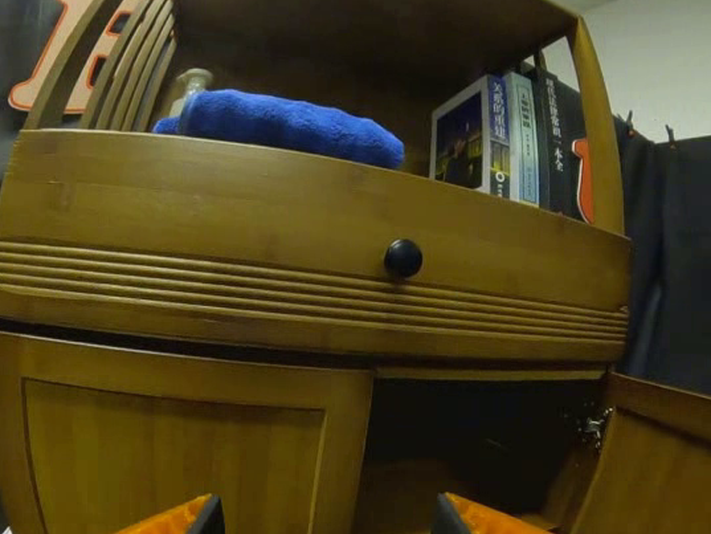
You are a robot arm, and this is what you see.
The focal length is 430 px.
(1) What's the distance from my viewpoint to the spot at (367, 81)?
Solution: 69.2 cm
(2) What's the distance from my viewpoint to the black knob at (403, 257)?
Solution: 26.5 cm
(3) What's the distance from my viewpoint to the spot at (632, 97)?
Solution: 110.7 cm
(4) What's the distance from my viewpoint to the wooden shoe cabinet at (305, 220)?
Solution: 26.0 cm
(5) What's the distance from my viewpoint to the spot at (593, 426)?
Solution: 34.1 cm
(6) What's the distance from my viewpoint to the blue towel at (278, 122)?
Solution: 28.7 cm
